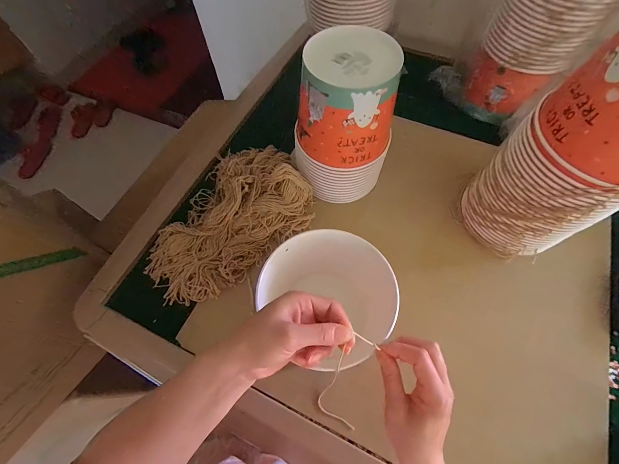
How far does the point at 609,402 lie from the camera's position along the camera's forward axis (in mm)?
393

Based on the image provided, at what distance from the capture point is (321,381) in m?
0.411

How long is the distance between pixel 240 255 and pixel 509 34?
588 mm

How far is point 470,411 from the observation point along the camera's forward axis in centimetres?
49.4

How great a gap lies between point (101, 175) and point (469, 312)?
0.934 meters

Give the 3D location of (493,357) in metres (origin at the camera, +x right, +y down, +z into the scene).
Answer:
(0.321, 0.219, 0.503)

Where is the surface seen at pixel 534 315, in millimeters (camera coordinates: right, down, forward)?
(373, 139, 476)

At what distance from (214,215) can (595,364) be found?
0.612 metres

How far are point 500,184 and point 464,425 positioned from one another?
40.5 centimetres

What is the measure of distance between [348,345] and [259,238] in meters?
0.269

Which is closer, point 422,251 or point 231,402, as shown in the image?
point 231,402

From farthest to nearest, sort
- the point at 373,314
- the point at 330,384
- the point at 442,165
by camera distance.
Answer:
the point at 442,165 → the point at 373,314 → the point at 330,384

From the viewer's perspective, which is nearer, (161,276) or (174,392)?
(174,392)

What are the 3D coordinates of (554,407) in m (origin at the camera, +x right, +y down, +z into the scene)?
(0.352, 0.252, 0.414)

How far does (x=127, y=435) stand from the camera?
27.7 centimetres

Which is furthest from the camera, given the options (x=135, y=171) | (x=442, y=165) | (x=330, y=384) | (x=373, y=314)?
(x=135, y=171)

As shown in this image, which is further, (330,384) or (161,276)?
(161,276)

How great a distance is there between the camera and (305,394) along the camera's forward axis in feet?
1.344

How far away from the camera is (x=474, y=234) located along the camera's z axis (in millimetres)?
495

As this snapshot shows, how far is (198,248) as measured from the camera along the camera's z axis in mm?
466

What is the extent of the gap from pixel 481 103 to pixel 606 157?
37.4 centimetres

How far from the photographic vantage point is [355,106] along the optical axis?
36.4cm

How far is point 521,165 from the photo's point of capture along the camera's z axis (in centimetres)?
38.9
